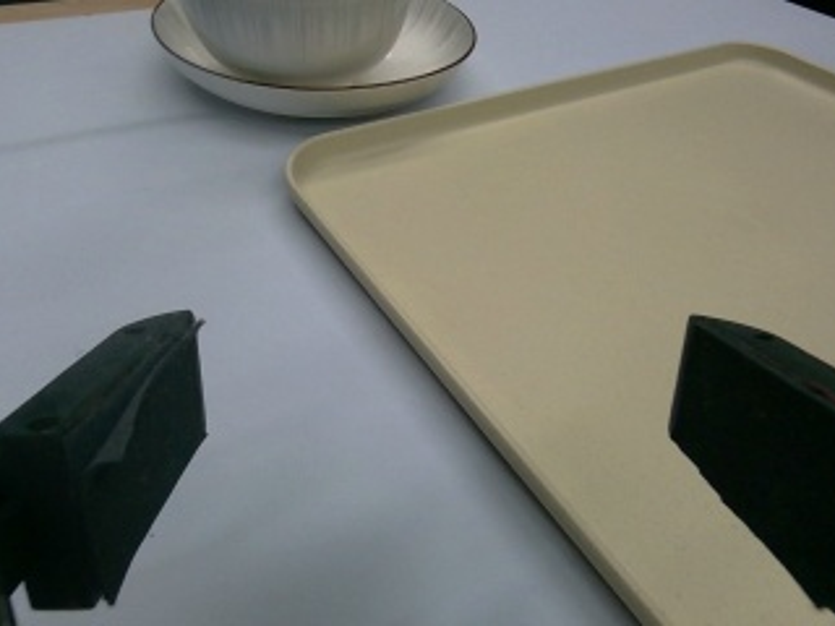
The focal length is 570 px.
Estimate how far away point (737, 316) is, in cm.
22.4
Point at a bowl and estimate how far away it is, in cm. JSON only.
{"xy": [288, 40], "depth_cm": 24.7}
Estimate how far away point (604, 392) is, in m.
0.19
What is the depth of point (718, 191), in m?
0.28
